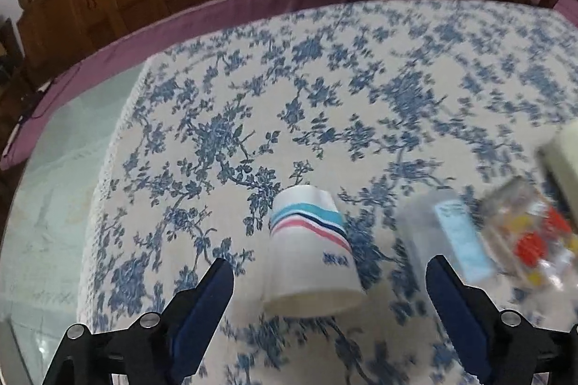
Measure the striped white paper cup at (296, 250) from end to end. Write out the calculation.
Real size: about 9.8 cm
Edges: (280, 192), (316, 318)
Size in the image = sqrt((316 - 280)^2 + (318 - 192)^2) = 131 px
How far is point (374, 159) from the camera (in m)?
0.282
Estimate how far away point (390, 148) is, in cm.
28.5
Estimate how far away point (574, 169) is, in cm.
19.6
